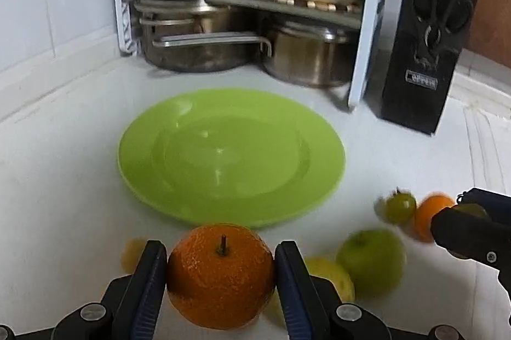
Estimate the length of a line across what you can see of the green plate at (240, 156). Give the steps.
Physical size ≈ 21.6 cm
Edge pixels: (118, 150), (344, 163)
Size in pixels = √((344 − 118)² + (163 − 150)²) = 226 px
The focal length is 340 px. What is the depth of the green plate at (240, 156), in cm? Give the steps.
Distance = focal length × physical size / size in pixels = 340 × 21.6 / 226 = 32.5 cm
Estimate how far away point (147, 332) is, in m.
0.080
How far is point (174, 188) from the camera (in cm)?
28.8
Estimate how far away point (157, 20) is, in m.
0.456
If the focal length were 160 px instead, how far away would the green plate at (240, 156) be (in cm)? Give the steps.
Distance = focal length × physical size / size in pixels = 160 × 21.6 / 226 = 15.3 cm
